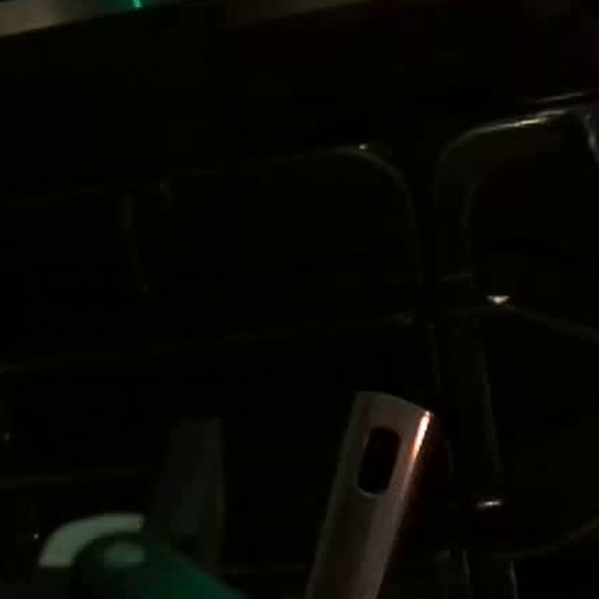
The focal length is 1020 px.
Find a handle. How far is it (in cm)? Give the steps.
Location: (387, 422)
Endpoints: (327, 503), (401, 524)
Size in the image = sqrt((401 - 327)**2 + (524 - 503)**2) = 77 px
Actual size ~ 2.4 cm
Distance from the camera = focal length * actual size / size in the image = 1020 * 2.4 / 77 = 31.8 cm
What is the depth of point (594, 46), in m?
0.37
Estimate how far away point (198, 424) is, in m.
0.15
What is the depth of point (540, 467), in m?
0.42
